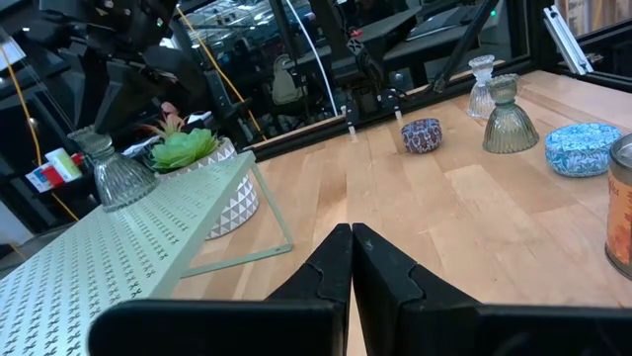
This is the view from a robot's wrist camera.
What's the spatial distance between point <162, 31> and point <65, 157>, in inches?
115

Depth to point <65, 157>, please. Report lengths in inches.
102

Which is the more faraway one, point <402, 217> or point <576, 23>?
point <576, 23>

how far away is point <316, 235> from the camera in this shot
Report lengths in inches.
17

Given point <534, 64> and point <605, 251>, return the one farther from the camera.
point <534, 64>

Looking at this photo, what's the depth of point <162, 31>, in inches?
14

How far is point <316, 235> away from point <576, 23>, in inches?
153

